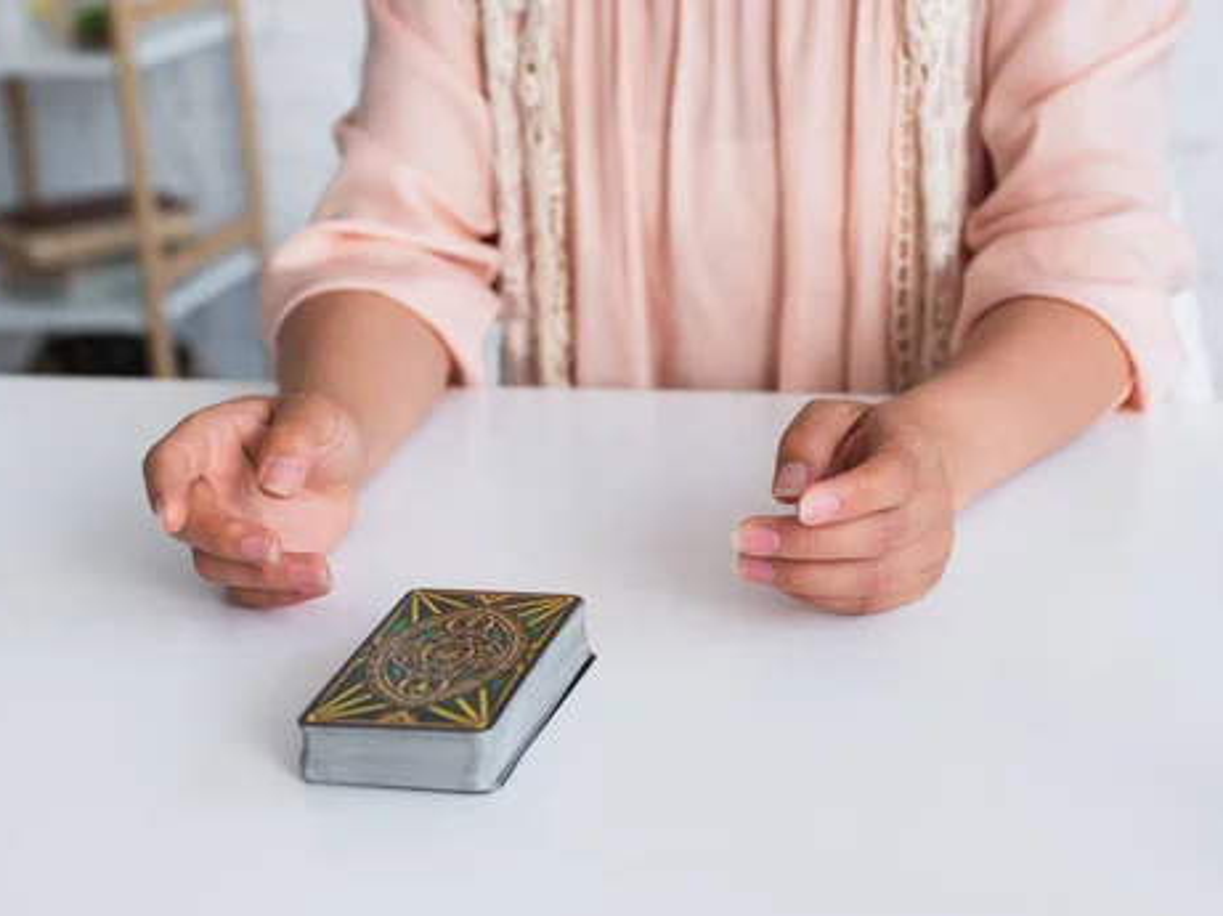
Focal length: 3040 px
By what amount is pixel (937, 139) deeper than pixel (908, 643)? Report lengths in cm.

Around 23 centimeters, I think.

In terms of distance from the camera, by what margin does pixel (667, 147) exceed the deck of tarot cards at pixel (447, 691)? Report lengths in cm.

Pixel (667, 147) sits 30 centimeters further back.

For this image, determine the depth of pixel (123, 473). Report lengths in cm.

About 123 centimeters.

